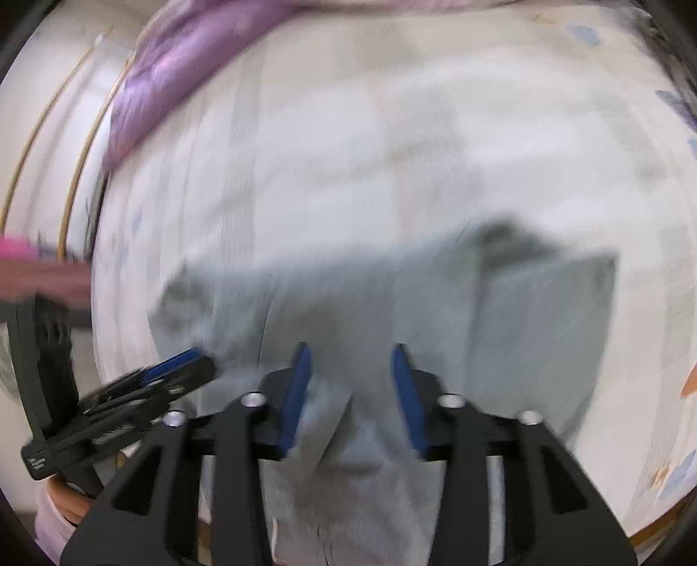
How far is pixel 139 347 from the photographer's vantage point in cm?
37.3

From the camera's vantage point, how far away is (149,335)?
35.2 cm
